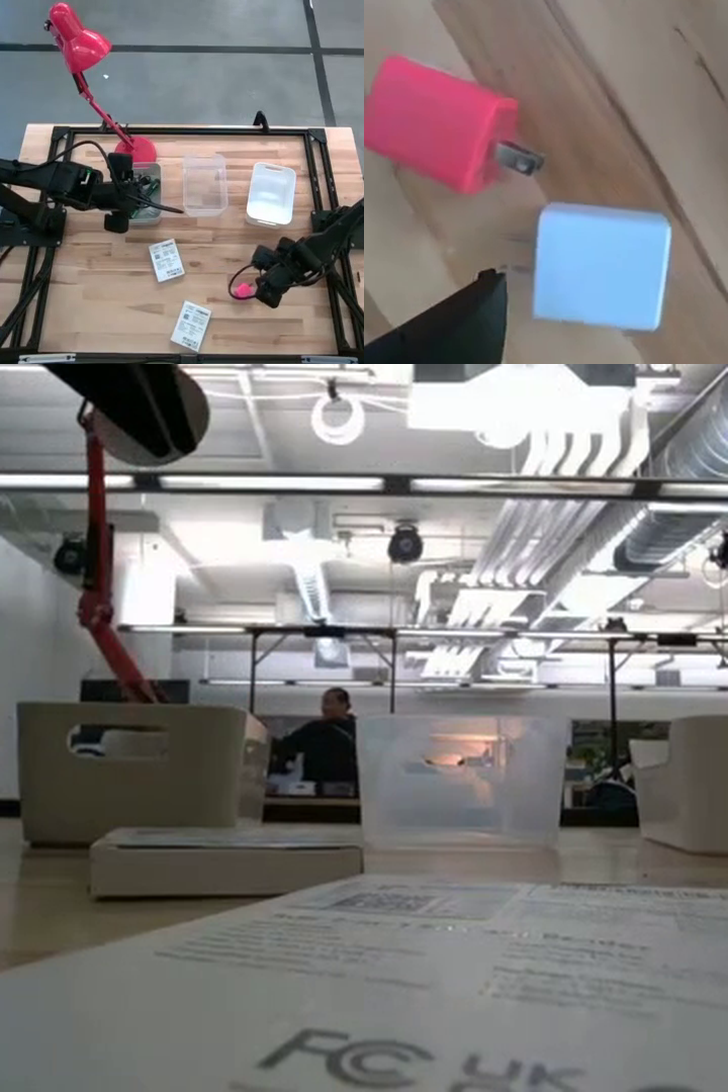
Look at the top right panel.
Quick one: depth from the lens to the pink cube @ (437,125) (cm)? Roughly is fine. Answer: The depth is 14 cm.
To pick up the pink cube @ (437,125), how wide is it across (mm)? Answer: My estimate is 40 mm.
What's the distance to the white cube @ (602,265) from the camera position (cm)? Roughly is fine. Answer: 15 cm.
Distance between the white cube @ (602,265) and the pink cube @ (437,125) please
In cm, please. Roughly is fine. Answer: approx 7 cm
